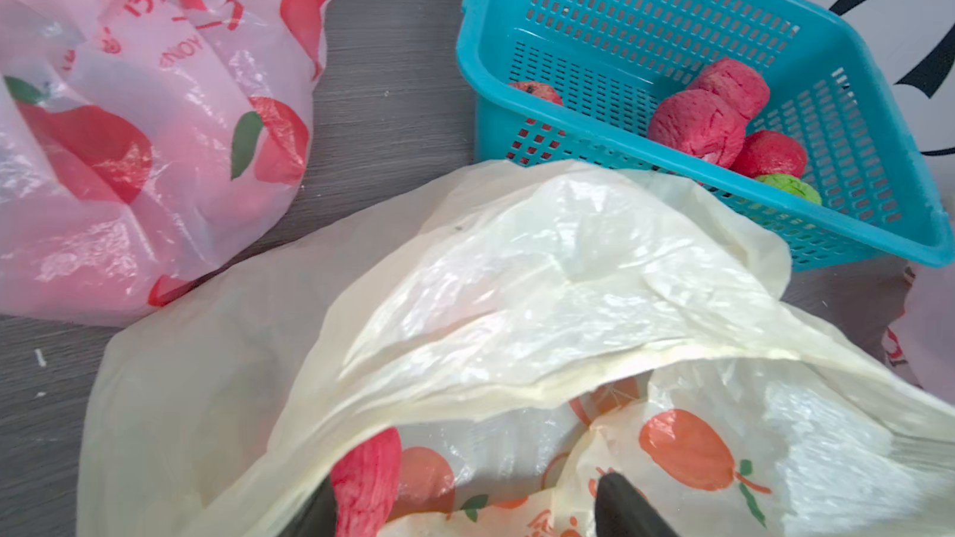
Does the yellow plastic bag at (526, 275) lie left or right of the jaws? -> Right
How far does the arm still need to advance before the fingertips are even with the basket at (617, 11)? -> Around 396 millimeters
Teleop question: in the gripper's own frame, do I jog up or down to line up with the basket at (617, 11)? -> Up
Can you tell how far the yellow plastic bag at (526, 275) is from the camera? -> Around 117 millimeters
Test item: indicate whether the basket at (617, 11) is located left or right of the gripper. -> Right
